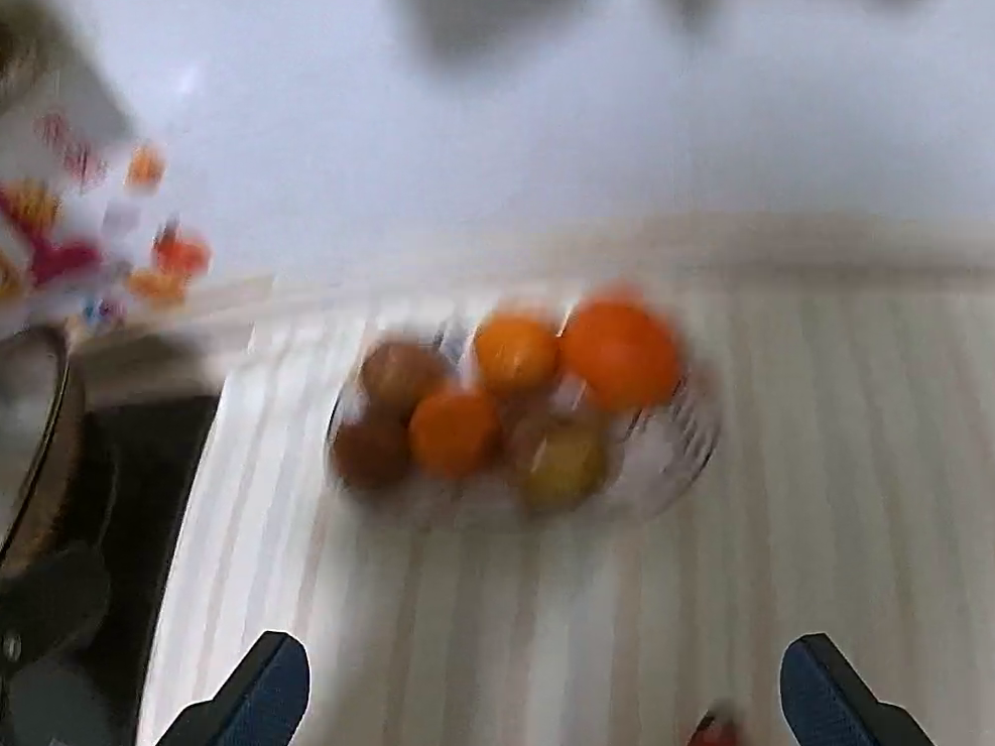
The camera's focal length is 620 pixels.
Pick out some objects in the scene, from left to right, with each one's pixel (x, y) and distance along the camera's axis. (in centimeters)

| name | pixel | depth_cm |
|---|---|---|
| brown round fruit | [370, 454] | 39.9 |
| brown round fruit | [397, 374] | 41.0 |
| orange fruit | [455, 432] | 39.3 |
| orange fruit | [515, 352] | 41.1 |
| brown round fruit | [558, 463] | 36.3 |
| orange fruit | [625, 356] | 37.4 |

